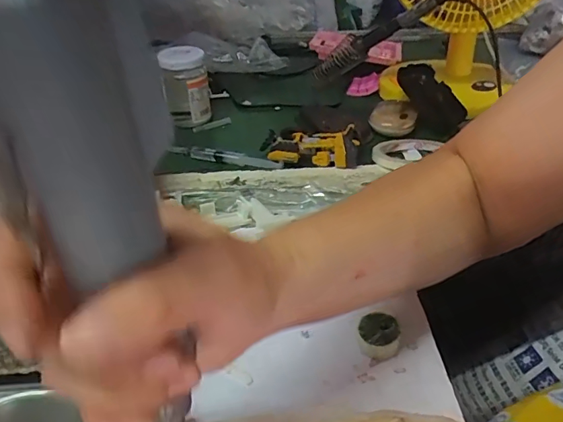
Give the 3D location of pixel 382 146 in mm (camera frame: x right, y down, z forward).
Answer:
(123, -79, 565)

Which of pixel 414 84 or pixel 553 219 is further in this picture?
pixel 414 84

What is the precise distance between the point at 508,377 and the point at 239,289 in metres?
0.82

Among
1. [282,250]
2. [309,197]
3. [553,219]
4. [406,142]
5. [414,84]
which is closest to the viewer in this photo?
[282,250]

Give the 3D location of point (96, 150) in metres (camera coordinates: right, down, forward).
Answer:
(-0.052, -0.017, 0.130)

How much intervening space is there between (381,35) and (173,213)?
0.45 metres

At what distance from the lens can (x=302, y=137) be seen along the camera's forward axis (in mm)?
565

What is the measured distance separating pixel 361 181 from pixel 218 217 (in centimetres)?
15.9

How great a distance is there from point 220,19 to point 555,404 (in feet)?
2.80

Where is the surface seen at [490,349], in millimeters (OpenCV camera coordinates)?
(410, 273, 914)

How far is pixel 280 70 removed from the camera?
0.79m

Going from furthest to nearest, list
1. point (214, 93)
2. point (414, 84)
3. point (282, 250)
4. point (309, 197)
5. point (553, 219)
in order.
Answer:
point (214, 93), point (414, 84), point (309, 197), point (553, 219), point (282, 250)

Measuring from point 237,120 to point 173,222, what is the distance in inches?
20.43

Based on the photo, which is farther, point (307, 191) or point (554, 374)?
point (554, 374)

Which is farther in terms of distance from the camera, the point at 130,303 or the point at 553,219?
the point at 553,219

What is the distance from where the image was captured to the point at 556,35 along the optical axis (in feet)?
2.82

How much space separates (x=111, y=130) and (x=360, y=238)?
16.0cm

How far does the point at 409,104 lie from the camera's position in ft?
2.10

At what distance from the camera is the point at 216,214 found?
481 mm

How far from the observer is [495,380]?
2.767 ft

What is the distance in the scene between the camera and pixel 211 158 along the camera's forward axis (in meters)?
0.57

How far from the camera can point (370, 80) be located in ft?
2.44

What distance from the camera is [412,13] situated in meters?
0.51
